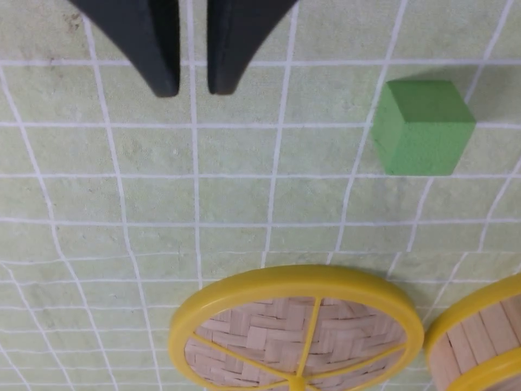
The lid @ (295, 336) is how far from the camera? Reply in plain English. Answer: The lid @ (295, 336) has a depth from the camera of 0.387 m.
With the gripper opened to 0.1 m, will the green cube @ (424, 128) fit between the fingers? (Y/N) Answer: Y.
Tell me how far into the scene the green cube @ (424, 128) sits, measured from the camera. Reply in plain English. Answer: In camera coordinates, the green cube @ (424, 128) has a depth of 0.228 m.
